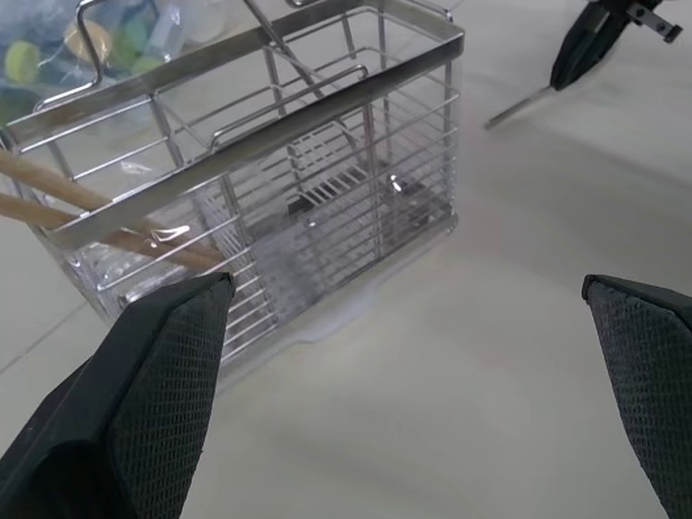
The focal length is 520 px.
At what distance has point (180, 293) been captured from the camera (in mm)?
84

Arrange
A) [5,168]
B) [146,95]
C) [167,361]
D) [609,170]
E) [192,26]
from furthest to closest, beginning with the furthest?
[192,26] → [609,170] → [146,95] → [5,168] → [167,361]

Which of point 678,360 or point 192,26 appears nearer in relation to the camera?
point 678,360

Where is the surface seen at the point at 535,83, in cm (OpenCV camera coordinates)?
(15.9, -14.9, 43.2)

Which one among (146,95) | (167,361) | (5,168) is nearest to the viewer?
(167,361)

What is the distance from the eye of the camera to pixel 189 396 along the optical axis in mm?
79

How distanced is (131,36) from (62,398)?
0.476 m

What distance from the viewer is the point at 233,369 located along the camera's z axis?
28.3cm

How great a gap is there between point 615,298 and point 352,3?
24.4 centimetres

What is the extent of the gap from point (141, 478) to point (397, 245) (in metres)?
0.268

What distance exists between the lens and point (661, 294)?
0.268 ft

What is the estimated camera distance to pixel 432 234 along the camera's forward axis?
33.0 cm

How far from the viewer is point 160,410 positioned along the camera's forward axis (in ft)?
0.226

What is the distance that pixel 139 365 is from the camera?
2.56 inches

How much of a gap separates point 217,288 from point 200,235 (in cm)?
14.9

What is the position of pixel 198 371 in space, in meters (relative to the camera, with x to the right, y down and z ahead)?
(-0.023, 0.018, 0.083)

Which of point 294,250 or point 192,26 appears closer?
point 294,250

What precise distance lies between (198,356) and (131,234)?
14.6cm

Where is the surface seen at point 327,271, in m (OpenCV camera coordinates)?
(-0.011, 0.007, 0.310)

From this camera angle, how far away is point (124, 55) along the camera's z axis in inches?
17.75

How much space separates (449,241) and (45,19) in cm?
37.3

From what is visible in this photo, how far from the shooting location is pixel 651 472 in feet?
0.261

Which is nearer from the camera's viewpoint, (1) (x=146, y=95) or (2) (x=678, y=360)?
(2) (x=678, y=360)
